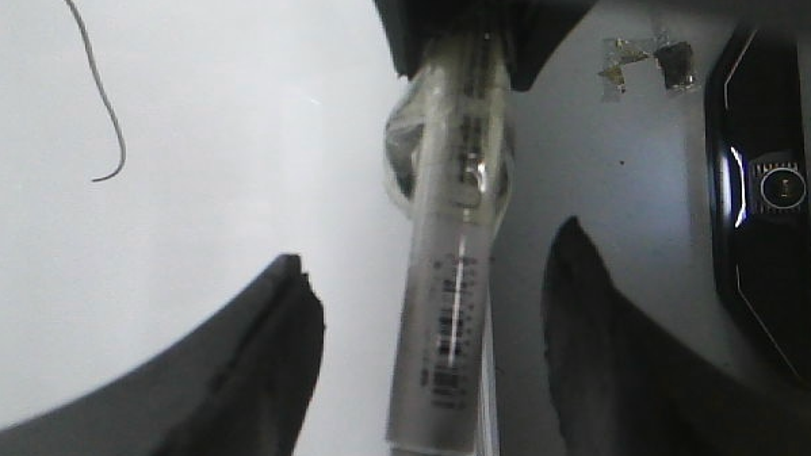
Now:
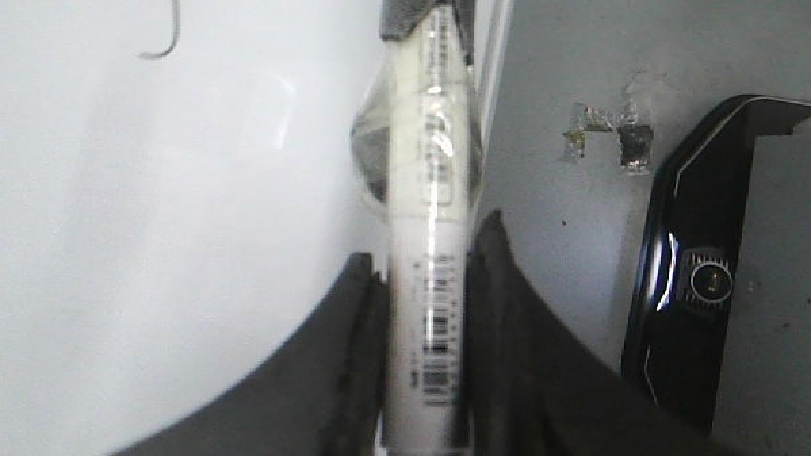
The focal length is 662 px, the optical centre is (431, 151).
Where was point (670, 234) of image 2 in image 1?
[733, 148]
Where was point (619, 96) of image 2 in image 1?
[647, 20]
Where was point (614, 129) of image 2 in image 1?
[649, 55]
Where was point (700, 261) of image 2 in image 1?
[767, 170]
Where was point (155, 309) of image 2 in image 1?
hidden
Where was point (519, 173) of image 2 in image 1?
[564, 125]
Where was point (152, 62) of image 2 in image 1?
[108, 182]
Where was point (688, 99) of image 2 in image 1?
hidden
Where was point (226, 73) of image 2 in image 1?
[185, 167]
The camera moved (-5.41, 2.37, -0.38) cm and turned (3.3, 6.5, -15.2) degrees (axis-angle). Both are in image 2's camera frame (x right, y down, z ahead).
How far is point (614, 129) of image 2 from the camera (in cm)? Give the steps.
Match in image 1: (649, 55)
Lens distortion: small
Without the rotation = (649, 55) rotated by (-3.3, -6.5, 15.2) degrees = (580, 144)
Disparity in x = 580 - 614 = -34 px
Pixels from centre = 580 - 431 = 149 px
Depth = (focal length * move right - pixels from centre * move ahead) / disparity = (662 * (-5.41) - 149 * (-0.38)) / (-34) = (-3581.42 - (-56.62)) / (-34) = -3524.8 / (-34) = 103.7 cm
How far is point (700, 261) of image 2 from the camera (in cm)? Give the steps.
Match in image 1: (767, 170)
Lens distortion: small
Without the rotation = (767, 170) rotated by (-3.3, -6.5, 15.2) degrees = (659, 280)
Disparity in x = 659 - 700 = -41 px
Pixels from centre = 659 - 431 = 228 px
Depth = (focal length * move right - pixels from centre * move ahead) / disparity = (662 * (-5.41) - 228 * (-0.38)) / (-41) = (-3581.42 - (-86.64)) / (-41) = -3494.78 / (-41) = 85.2 cm
